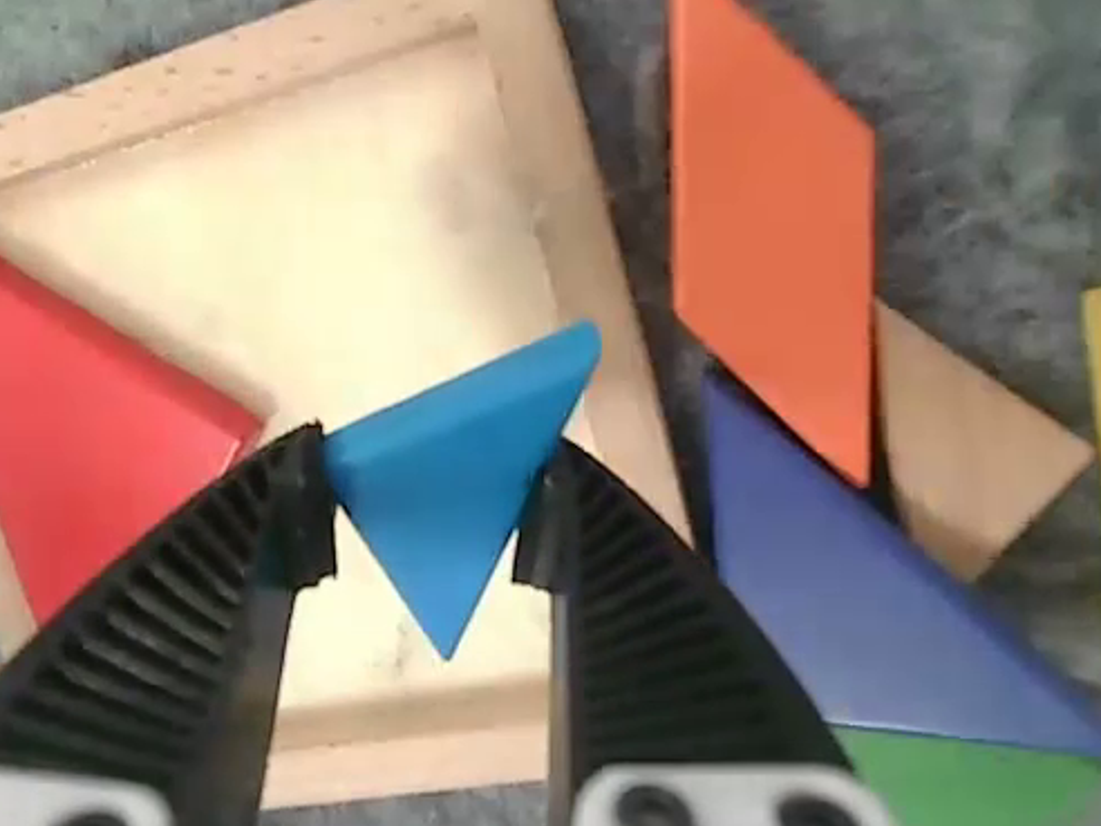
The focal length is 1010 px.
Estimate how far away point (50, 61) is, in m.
0.174
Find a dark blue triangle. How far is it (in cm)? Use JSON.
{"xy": [849, 576], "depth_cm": 13.8}
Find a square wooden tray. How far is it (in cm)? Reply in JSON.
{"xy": [189, 97], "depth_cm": 15.7}
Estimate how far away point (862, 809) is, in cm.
7.3
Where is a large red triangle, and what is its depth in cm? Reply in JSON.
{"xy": [66, 397], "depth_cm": 17.2}
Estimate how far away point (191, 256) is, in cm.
16.7
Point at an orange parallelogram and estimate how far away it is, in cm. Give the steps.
Position in the image: (770, 209)
Edge pixels: (670, 221), (873, 221)
Size in pixels = 873 − 670 = 203 px
True size ≈ 2.6 cm
Distance from the camera = focal length × true size ÷ size in pixels = 1010 × 2.6 ÷ 203 = 12.9 cm
